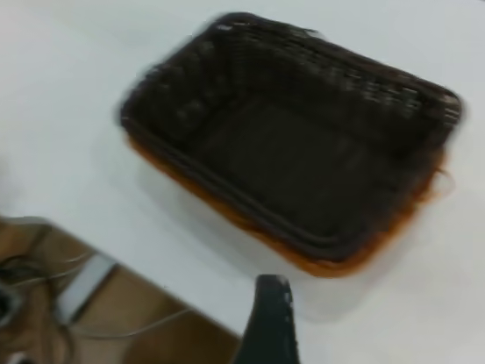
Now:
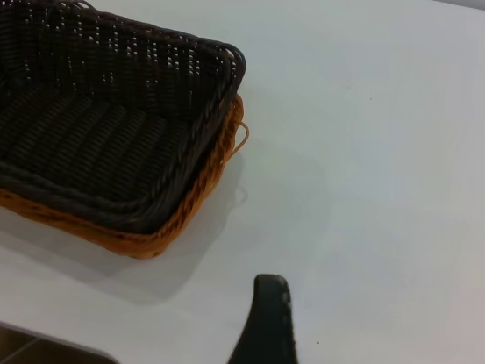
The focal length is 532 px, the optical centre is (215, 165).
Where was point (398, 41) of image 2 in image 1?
out of view
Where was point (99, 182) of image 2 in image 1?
[299, 207]
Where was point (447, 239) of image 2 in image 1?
out of view
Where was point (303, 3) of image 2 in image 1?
out of view
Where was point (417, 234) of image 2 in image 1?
out of view
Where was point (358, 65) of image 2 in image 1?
out of view
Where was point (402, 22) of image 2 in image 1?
out of view
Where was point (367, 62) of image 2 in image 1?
out of view
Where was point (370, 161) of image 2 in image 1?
out of view
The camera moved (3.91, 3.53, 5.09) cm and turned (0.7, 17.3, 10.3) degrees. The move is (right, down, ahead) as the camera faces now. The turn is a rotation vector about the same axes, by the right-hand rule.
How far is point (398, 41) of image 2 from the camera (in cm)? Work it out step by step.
In image 1: out of view, so can't triangulate
Depth by eye ≈ 66.7 cm
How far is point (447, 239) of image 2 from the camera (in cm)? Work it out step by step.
In image 1: out of view, so can't triangulate
Depth by eye ≈ 51.5 cm
